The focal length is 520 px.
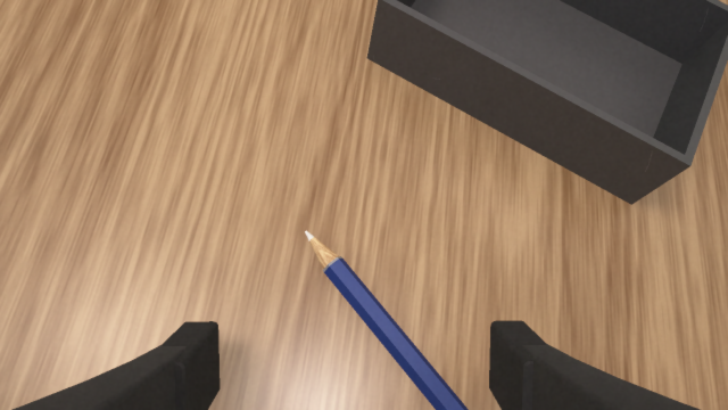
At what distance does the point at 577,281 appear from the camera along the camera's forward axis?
18.0 centimetres

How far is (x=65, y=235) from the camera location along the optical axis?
0.166 metres

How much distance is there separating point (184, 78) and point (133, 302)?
83 mm

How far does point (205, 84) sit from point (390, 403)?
128mm

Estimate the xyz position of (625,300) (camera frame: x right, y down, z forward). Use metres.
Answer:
(0.090, 0.033, 0.180)

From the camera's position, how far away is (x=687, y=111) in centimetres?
18.5

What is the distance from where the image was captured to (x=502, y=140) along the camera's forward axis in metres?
0.199

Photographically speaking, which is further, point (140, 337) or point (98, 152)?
point (98, 152)

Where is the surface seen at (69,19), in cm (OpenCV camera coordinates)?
(-11.0, -6.9, 19.7)

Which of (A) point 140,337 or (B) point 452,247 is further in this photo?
(B) point 452,247

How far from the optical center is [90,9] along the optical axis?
0.656ft

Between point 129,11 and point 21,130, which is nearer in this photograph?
point 21,130

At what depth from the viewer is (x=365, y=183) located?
185 mm

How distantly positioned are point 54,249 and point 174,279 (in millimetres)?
39

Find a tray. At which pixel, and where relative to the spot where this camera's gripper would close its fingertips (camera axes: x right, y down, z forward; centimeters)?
[581,55], offset (9.2, -10.3, 7.1)

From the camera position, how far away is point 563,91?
17.1cm

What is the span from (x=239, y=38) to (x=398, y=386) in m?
0.140

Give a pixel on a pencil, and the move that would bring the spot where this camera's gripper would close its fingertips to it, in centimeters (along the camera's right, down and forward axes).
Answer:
[386,329], offset (0.9, -0.4, 1.5)

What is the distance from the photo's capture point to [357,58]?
0.206m
